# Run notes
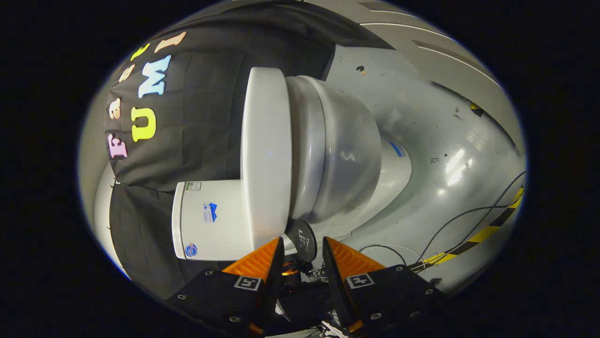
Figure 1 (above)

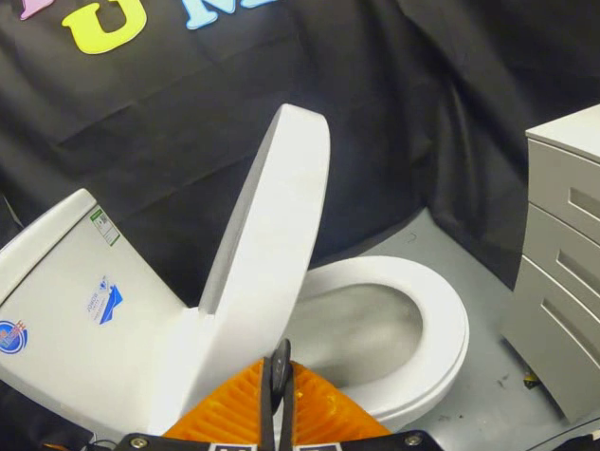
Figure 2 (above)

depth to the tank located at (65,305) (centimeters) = 28.4
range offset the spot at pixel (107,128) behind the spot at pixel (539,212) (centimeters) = 49.2
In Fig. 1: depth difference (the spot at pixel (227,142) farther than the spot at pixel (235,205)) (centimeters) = 47.1
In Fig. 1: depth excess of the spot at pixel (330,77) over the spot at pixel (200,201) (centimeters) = 26.0
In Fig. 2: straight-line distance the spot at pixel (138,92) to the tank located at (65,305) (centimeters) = 85.4
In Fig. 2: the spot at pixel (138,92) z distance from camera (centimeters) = 82.9
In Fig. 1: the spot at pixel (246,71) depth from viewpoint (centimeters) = 62.2
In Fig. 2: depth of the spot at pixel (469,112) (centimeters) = 81.9
